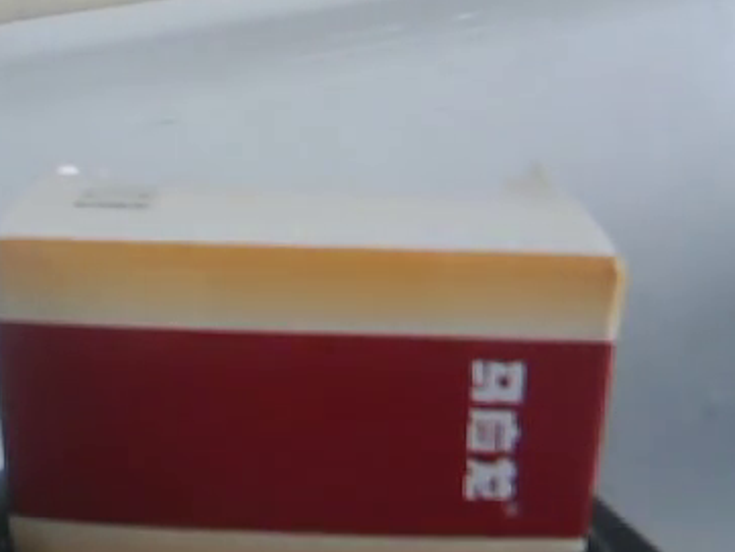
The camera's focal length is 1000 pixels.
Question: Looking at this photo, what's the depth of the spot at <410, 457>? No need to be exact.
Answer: approximately 10 cm

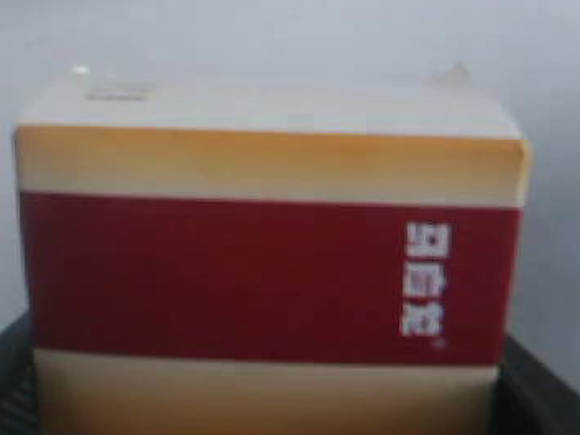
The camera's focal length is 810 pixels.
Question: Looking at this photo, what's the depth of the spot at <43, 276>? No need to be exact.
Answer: approximately 10 cm

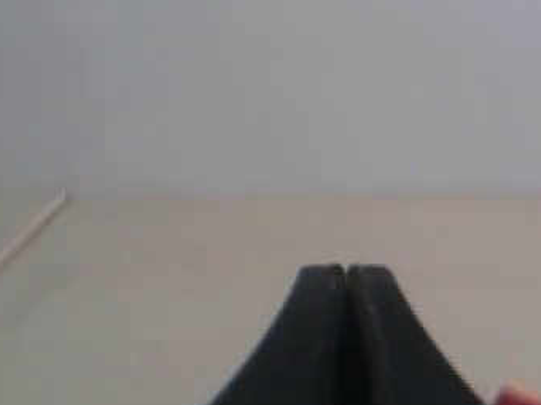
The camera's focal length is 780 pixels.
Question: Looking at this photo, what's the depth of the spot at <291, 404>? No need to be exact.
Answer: approximately 8 cm

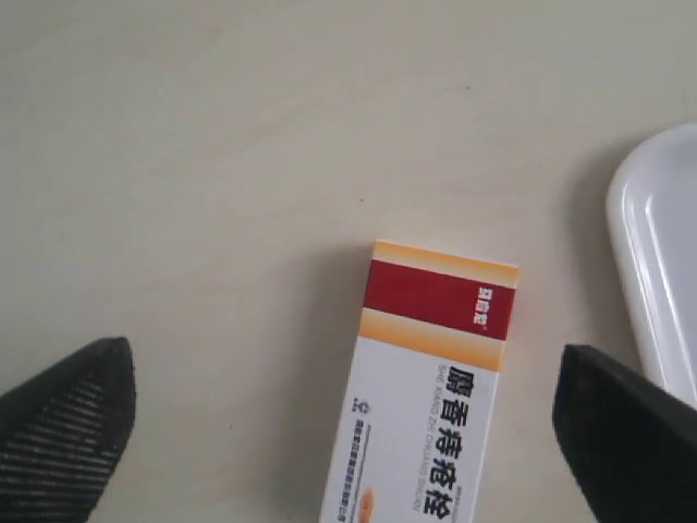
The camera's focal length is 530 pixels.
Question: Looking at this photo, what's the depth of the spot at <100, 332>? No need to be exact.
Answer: approximately 30 cm

